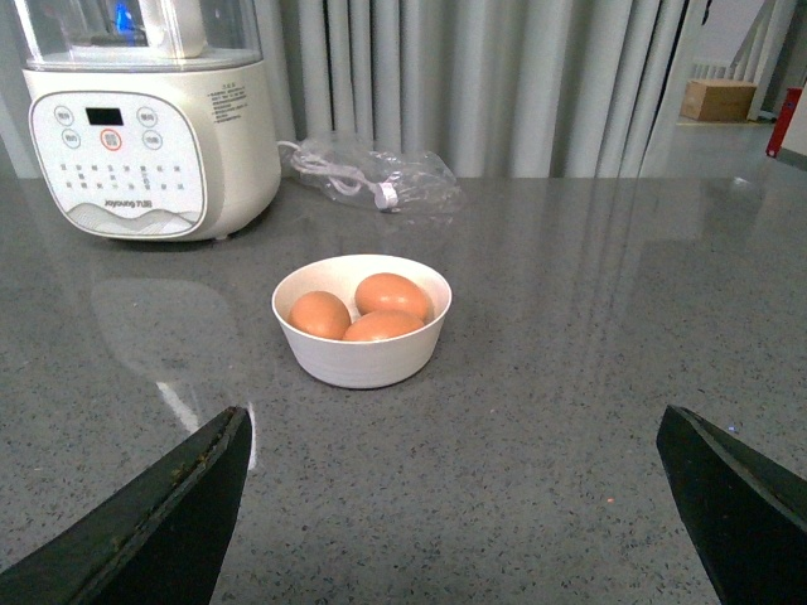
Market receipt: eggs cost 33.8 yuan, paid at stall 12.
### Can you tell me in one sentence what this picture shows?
A white bowl of brown eggs sits on a dark speckled tabletop between two black gripper fingers, with a white kitchen appliance and pale curtains behind it.

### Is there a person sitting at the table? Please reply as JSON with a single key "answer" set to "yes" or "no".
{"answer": "no"}

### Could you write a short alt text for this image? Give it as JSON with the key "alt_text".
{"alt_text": "White bowl holding brown eggs on a speckled gray table, with a white countertop appliance in the background"}

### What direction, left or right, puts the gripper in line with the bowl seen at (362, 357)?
Pretty sure it's left.

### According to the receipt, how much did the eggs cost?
The eggs cost 33.8 yuan.

